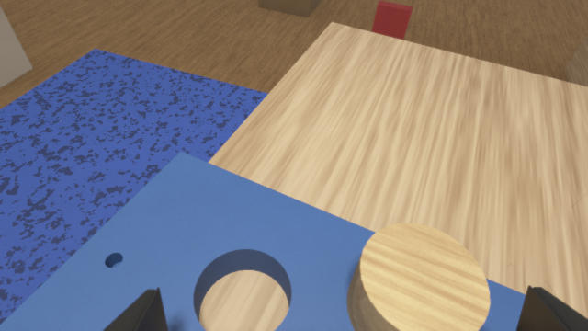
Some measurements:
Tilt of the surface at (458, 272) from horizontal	0 deg
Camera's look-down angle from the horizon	46 deg
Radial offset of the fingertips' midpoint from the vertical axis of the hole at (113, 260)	4 inches
